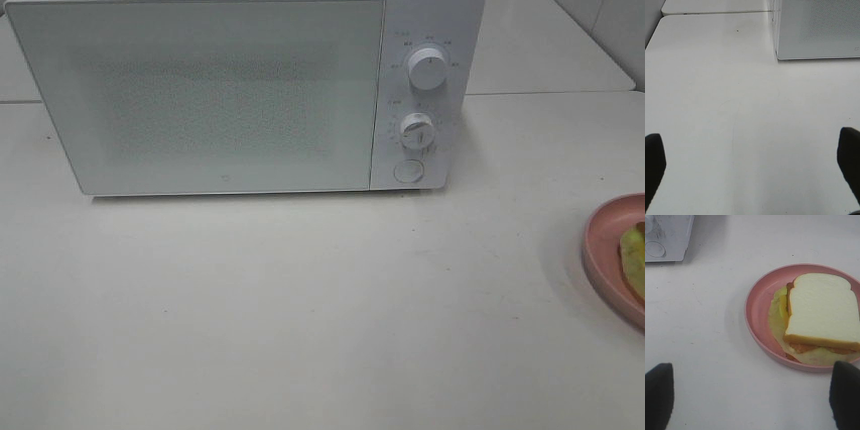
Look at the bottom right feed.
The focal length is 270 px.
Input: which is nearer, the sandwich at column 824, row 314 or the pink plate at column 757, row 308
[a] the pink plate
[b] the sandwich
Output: b
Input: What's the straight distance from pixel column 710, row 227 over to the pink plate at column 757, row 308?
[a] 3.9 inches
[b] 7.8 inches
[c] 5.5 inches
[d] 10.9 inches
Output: d
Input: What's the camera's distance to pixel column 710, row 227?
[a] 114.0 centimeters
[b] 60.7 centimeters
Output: b
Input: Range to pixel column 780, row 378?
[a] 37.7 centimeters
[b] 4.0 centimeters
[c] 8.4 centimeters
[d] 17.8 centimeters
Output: a
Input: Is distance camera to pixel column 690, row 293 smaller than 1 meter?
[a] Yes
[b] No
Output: a
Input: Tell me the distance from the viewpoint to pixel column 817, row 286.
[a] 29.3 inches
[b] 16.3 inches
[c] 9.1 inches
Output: b
